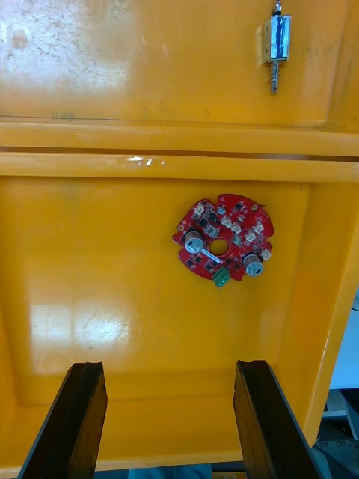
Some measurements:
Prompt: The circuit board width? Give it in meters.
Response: 0.088 m

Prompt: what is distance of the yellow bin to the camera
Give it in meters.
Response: 0.188 m

